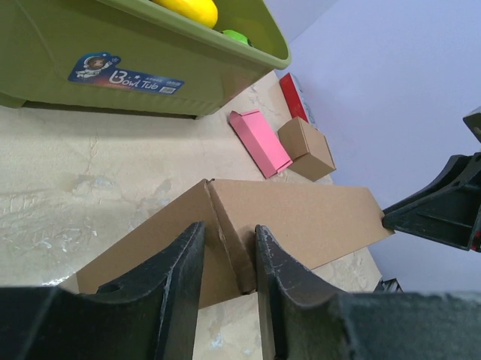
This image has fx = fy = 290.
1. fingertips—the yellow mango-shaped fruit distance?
14.9 in
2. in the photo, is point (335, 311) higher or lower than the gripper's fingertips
lower
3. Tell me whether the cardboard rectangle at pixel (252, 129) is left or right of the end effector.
right
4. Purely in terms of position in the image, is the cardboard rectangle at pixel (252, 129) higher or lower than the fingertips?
higher
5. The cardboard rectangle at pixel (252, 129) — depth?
21.2 in
